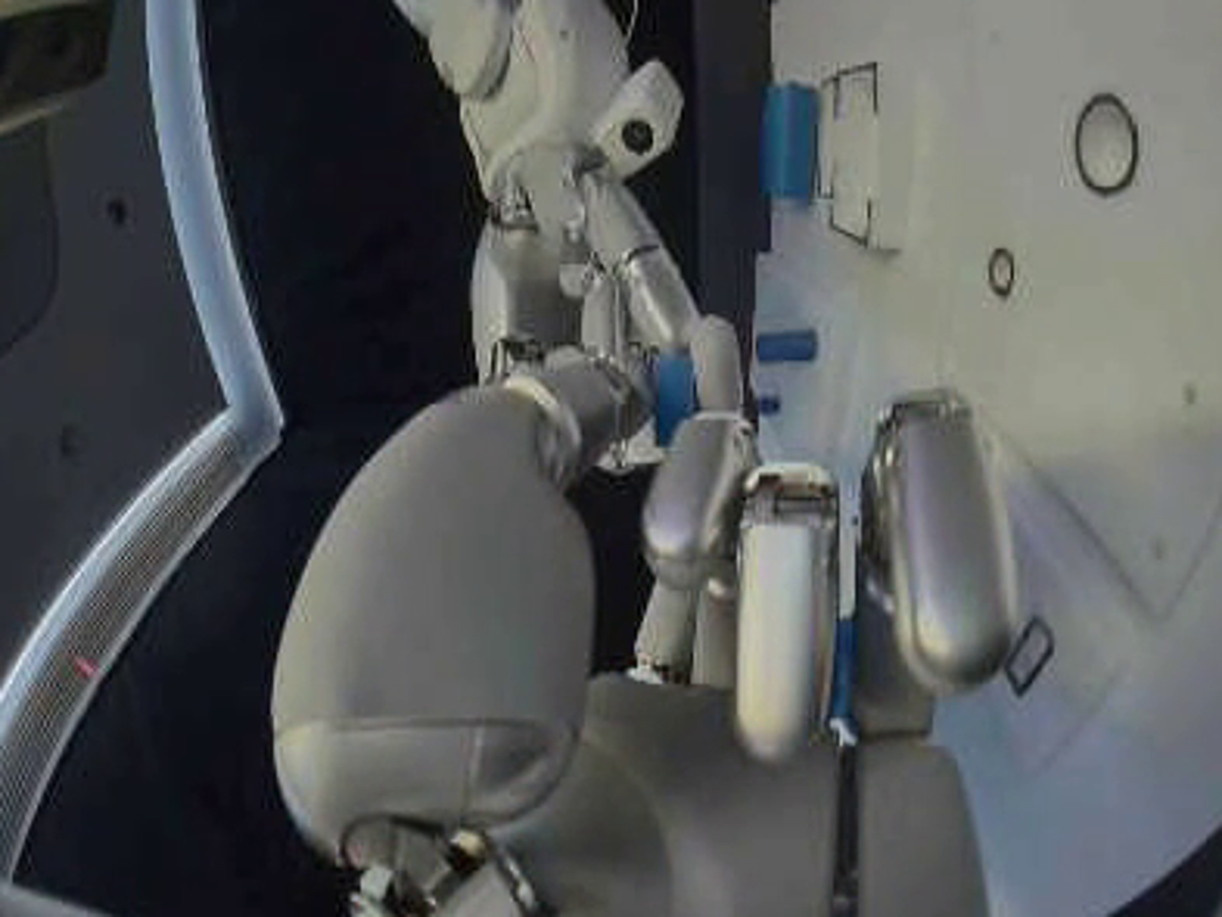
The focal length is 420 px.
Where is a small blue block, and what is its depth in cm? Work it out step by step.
Position in the image: (788, 138)
Edge pixels: (789, 85), (789, 200)
Size in pixels = 200 - 85 = 115 px
True size ≈ 5.8 cm
Depth = focal length × true size / size in pixels = 420 × 5.8 / 115 = 21.2 cm
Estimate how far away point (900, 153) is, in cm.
14.2
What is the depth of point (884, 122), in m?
0.138
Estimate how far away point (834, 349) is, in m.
0.235
